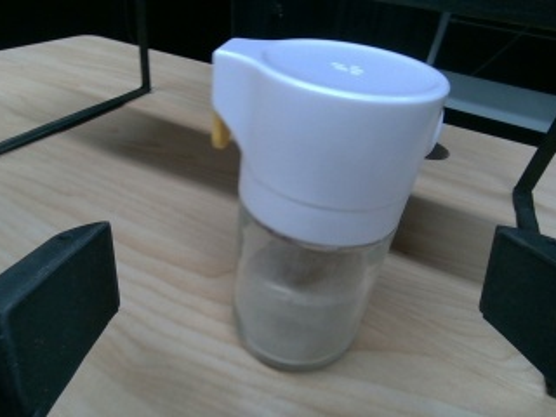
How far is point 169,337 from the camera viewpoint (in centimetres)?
12.4

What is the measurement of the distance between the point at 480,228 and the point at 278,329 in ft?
0.44

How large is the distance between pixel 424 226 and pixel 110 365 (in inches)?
5.89

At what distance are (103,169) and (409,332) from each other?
168 millimetres

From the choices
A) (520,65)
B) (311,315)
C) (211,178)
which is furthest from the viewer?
(520,65)

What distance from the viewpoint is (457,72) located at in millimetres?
1339

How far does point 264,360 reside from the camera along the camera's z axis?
0.12 meters

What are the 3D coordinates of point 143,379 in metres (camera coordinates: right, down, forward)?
(-0.040, 0.051, 0.111)

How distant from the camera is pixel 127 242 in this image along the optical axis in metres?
0.16

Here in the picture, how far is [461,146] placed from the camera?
10.61 inches

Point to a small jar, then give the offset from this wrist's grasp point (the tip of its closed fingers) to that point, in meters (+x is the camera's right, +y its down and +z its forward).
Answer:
(313,226), offset (0.004, -0.002, -0.025)

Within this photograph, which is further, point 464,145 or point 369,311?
point 464,145

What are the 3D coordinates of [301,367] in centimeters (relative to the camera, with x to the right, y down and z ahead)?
(0.7, 4.9, 11.7)

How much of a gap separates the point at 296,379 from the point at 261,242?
1.98 inches

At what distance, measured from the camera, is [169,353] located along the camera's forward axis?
0.12m

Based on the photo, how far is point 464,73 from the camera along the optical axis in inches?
52.44

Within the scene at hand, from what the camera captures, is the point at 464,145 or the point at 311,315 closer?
the point at 311,315

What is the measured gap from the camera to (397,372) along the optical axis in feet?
0.41
